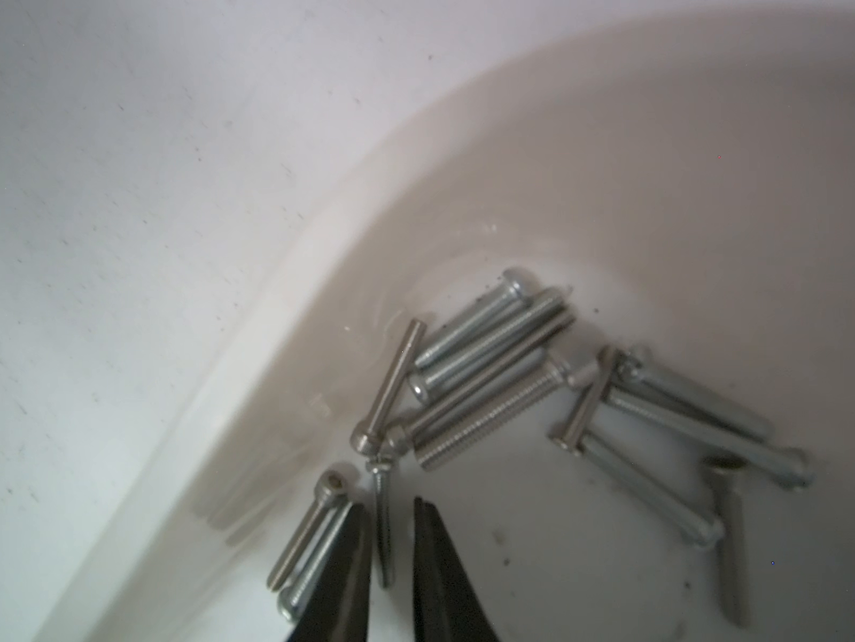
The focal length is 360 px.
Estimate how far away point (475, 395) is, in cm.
9.4
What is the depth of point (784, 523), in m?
0.084
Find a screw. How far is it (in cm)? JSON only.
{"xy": [329, 489], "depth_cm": 9.9}
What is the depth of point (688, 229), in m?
0.090
